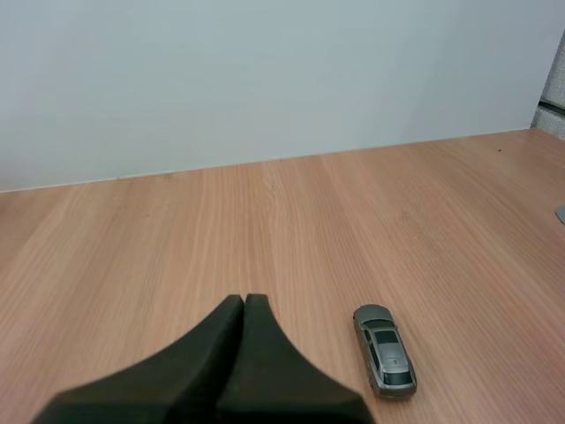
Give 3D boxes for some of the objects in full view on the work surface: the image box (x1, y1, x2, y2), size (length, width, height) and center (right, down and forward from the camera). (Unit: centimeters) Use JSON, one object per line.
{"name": "gray object", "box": [353, 305, 418, 398], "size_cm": [6.5, 2.7, 2.2], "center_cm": [6.6, 9.2, 22.7]}

